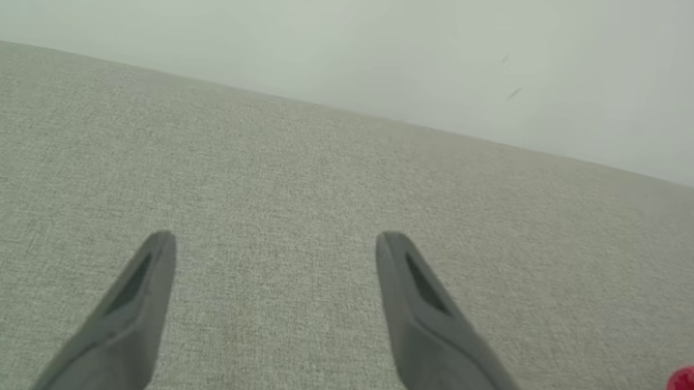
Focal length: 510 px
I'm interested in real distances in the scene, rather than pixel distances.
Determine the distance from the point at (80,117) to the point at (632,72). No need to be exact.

~0.61 m

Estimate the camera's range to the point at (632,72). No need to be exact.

That's 0.64 m.

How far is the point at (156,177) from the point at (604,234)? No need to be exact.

Close to 0.30 m.

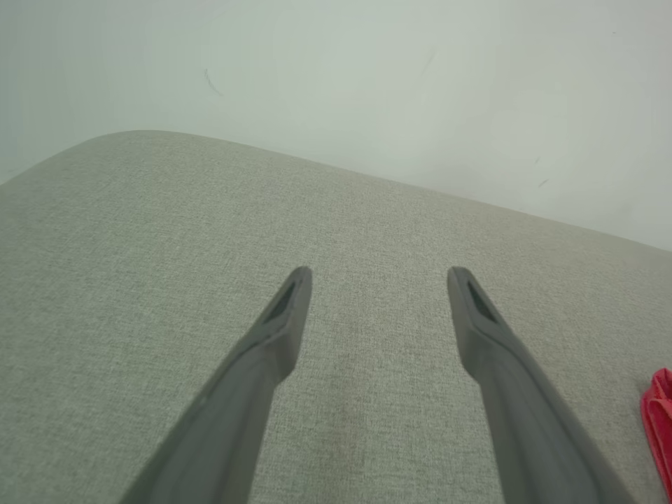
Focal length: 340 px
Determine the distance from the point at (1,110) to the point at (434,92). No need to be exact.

~0.73 m

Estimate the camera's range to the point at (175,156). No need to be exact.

That's 0.37 m.

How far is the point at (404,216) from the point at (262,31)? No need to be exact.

Close to 0.36 m.

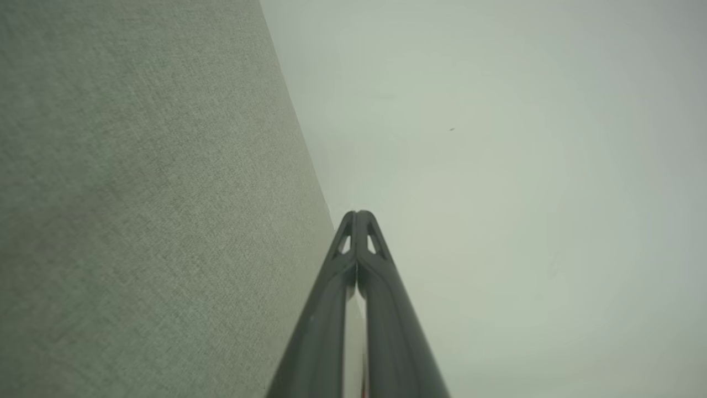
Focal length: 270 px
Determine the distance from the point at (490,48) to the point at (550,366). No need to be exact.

~0.94 m

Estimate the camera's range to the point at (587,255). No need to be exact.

That's 0.58 m.

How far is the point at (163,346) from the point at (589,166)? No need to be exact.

Close to 0.66 m.

